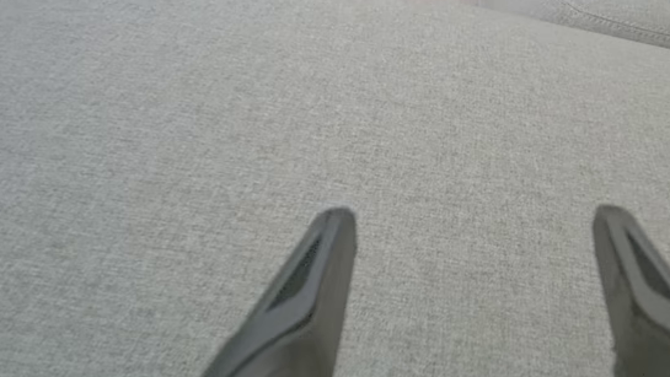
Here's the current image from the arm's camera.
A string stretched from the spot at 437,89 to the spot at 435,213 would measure 9.7 centimetres.
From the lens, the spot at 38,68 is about 30.5 centimetres away.
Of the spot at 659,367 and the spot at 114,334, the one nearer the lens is the spot at 659,367.
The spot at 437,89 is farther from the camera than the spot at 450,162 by 4.9 centimetres.
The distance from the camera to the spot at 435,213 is 23.9 centimetres.
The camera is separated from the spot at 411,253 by 22.3 centimetres.
